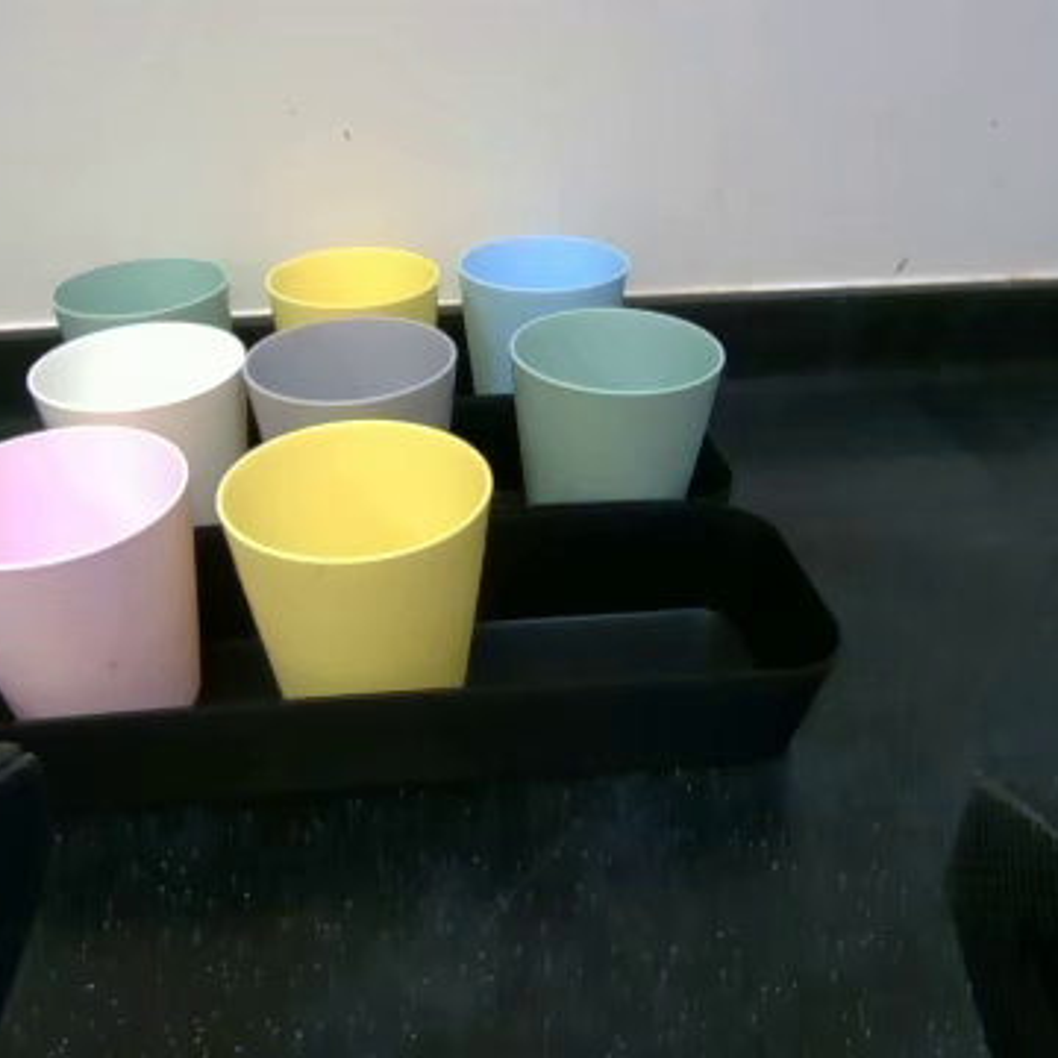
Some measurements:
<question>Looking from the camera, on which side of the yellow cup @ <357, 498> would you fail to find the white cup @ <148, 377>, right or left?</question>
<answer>right</answer>
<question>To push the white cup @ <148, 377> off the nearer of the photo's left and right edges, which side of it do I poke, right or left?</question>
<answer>right</answer>
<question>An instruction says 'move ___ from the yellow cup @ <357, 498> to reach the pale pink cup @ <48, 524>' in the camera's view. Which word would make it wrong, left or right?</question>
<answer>right</answer>
